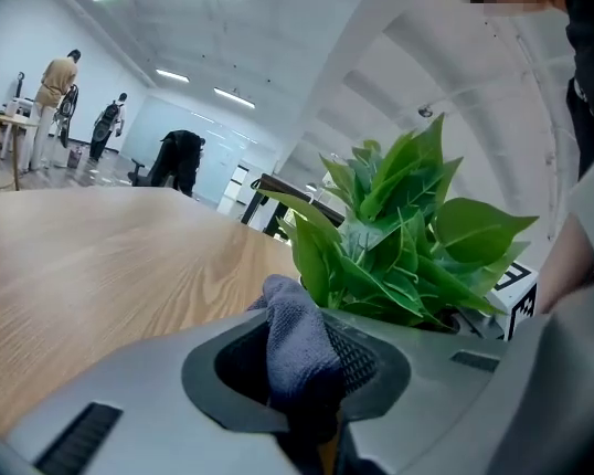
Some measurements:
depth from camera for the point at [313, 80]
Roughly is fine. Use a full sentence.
The point at [313, 80] appears at a camera distance of 2.7m.
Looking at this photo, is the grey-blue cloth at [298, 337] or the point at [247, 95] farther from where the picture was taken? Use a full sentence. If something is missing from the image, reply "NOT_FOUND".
Of the grey-blue cloth at [298, 337] and the point at [247, 95], the more distant from the viewpoint is the point at [247, 95].
